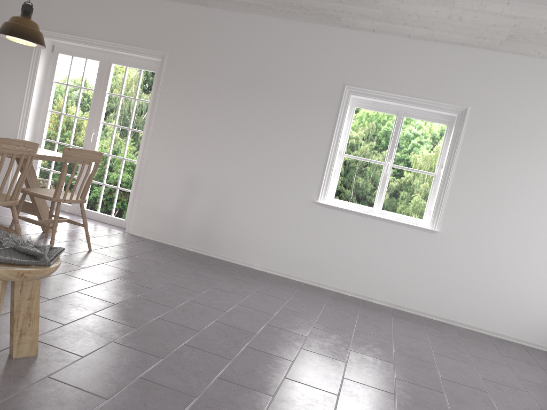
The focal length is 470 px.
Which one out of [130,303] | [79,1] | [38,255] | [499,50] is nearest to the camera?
[38,255]

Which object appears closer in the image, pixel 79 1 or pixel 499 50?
pixel 499 50

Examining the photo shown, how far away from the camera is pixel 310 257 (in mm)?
4939

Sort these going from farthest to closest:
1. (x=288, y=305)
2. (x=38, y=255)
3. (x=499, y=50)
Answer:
(x=499, y=50)
(x=288, y=305)
(x=38, y=255)

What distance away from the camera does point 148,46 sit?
5318 millimetres

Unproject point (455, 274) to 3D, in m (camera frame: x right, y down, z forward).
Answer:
(1.77, 0.68, 4.61)

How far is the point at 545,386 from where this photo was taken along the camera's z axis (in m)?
3.42

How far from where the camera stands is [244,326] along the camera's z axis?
3.23 meters

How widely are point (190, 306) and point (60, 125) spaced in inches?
142

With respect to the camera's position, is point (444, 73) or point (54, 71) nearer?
point (444, 73)

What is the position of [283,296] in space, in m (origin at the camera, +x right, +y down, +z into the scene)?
(0.09, 0.82, 4.23)

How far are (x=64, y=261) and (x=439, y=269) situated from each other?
3410 millimetres

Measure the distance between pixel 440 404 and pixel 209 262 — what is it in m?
2.76

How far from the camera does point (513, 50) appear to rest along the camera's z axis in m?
4.41

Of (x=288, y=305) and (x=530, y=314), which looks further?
(x=530, y=314)

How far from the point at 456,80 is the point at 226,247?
289 cm

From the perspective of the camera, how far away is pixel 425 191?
4856mm

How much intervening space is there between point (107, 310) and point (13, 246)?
0.96 metres

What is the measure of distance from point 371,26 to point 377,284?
2.58 metres

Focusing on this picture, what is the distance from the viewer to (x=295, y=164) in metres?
4.96

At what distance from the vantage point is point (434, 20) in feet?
14.5

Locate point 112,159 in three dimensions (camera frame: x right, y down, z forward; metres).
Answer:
(-1.93, -0.54, 5.69)

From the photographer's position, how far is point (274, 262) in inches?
198
